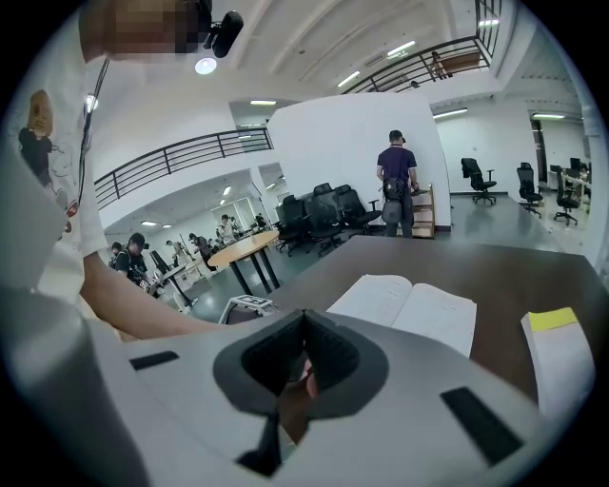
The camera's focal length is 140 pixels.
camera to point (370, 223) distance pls 9.5 ft
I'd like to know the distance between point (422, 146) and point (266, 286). 10.8 ft
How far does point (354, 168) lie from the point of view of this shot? 8.6 ft
